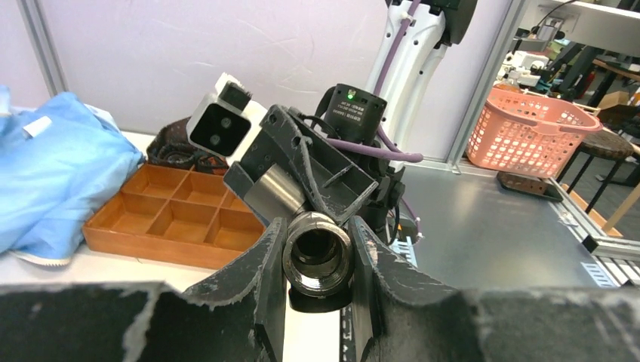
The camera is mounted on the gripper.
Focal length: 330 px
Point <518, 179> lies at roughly 840 millimeters from the camera.
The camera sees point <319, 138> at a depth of 241 millimeters.
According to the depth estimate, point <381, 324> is 67 millimeters from the camera.
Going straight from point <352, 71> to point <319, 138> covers 571 millimeters.
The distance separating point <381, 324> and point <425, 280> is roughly 18 millimeters.
